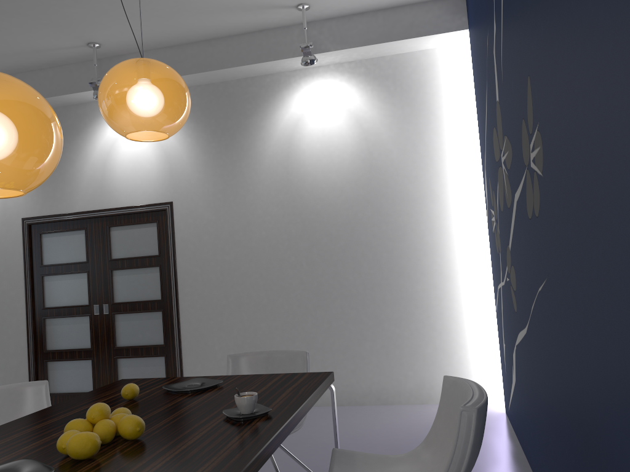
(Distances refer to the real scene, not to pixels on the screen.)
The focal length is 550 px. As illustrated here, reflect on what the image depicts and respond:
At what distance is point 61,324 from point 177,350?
1.36m

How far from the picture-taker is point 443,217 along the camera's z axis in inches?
193

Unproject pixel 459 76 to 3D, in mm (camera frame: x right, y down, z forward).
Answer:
(1300, -1439, 4916)

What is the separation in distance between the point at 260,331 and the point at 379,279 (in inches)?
48.9

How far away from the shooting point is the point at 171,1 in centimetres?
437

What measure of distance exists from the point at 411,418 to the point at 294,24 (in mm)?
3583

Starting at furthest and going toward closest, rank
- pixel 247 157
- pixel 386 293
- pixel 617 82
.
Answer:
pixel 247 157 → pixel 386 293 → pixel 617 82

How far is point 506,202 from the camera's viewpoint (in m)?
3.25

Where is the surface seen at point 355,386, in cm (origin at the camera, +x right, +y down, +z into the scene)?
(37, 138, 500)

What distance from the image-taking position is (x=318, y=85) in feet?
17.1

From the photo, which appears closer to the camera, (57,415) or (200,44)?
(57,415)

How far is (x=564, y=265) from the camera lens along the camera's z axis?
192 cm

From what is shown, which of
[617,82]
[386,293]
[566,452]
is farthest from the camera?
[386,293]

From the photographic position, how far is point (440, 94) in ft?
16.2

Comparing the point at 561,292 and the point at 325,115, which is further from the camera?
the point at 325,115

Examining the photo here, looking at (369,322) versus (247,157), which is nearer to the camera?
(369,322)

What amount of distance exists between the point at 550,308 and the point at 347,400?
3.11 meters

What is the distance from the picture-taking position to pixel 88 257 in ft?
18.6

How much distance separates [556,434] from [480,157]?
9.75 ft

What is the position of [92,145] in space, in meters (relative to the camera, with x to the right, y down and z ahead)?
(-2.32, -0.94, 5.70)

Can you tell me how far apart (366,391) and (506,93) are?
3.06 meters

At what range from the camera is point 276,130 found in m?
5.27

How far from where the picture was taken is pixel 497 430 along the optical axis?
3.98 metres
